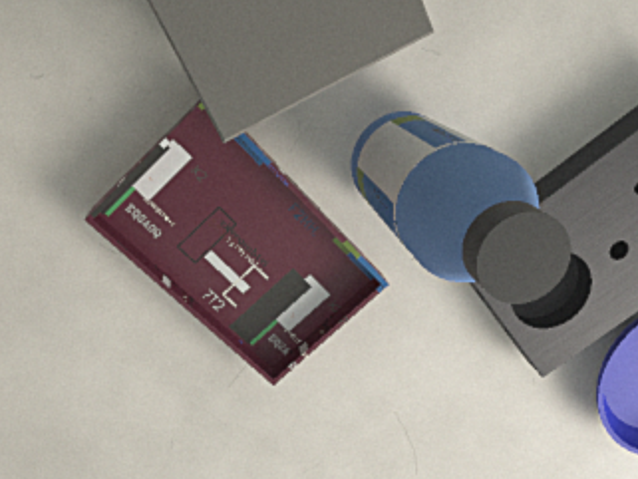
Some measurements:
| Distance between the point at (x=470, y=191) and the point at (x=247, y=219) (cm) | 13.9 cm |
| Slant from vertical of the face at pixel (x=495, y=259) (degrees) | 90° |
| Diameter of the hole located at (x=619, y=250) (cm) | 1.1 cm |
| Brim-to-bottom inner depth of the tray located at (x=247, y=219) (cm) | 1.3 cm |
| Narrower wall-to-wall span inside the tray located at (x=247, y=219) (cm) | 7.6 cm |
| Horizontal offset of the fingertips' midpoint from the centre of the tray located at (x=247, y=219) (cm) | 0.3 cm |
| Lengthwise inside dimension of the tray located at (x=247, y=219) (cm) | 12.3 cm |
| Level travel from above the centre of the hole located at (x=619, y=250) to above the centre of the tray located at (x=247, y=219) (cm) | 19.2 cm |
